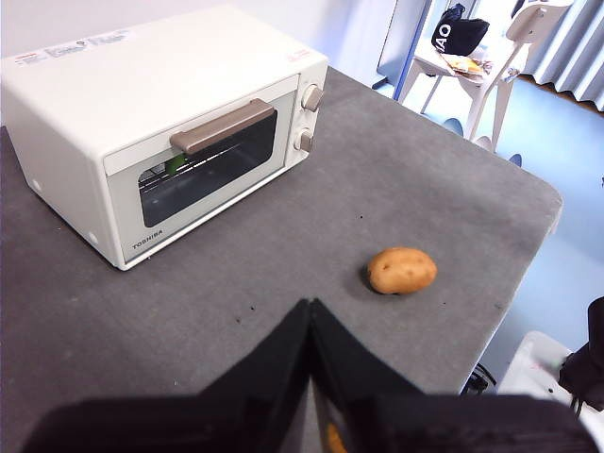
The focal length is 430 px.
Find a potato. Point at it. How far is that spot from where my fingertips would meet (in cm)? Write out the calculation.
Where the fingertips would meet: pixel (312, 329), depth ≈ 12.3 cm
Potato: pixel (399, 269), depth ≈ 55.9 cm
Ahead = object depth − fingertip depth = 55.9 − 12.3 = 43.6 cm
Right of the fingertips ≈ 11.7 cm
Down from the fingertips ≈ 2.6 cm
Total distance = √(ahead² + right² + down²) = √(43.6² + 11.7² + 2.6²) = 45.2 cm
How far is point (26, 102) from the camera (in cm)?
43.1
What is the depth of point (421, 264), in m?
0.567
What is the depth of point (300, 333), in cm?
10.5
